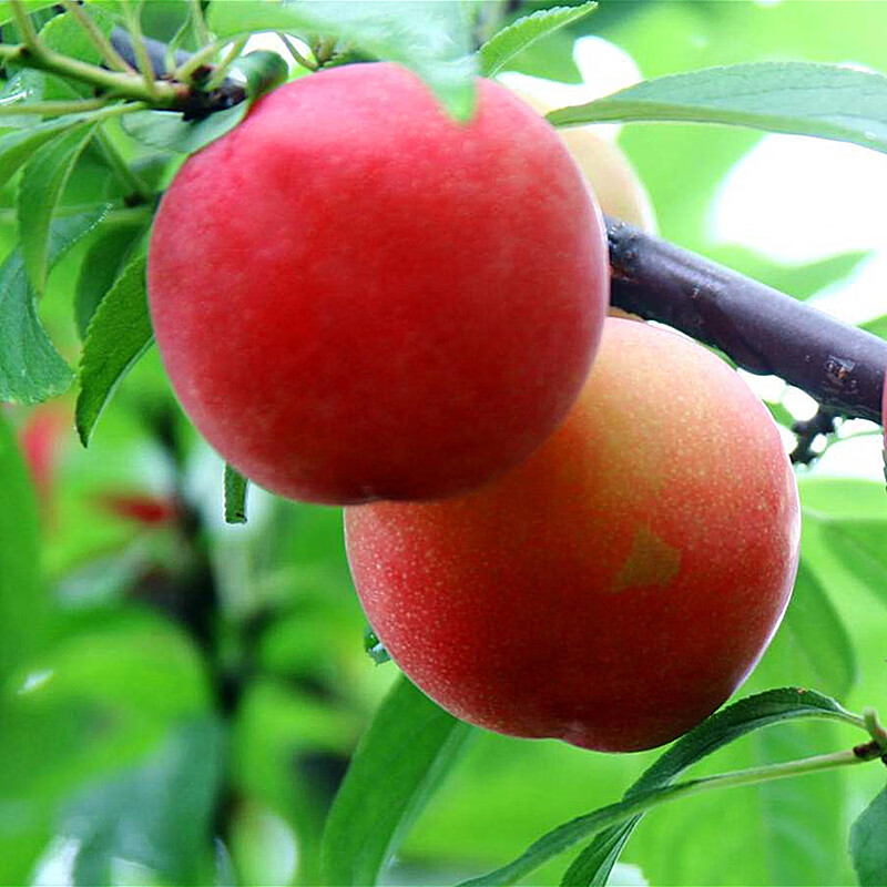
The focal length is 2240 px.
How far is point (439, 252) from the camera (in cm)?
29.2
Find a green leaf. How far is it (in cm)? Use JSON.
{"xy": [113, 345], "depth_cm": 34.9}
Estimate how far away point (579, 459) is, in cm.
32.9
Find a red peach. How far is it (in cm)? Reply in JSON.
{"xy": [378, 286], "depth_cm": 29.1}
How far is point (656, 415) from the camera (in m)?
0.334
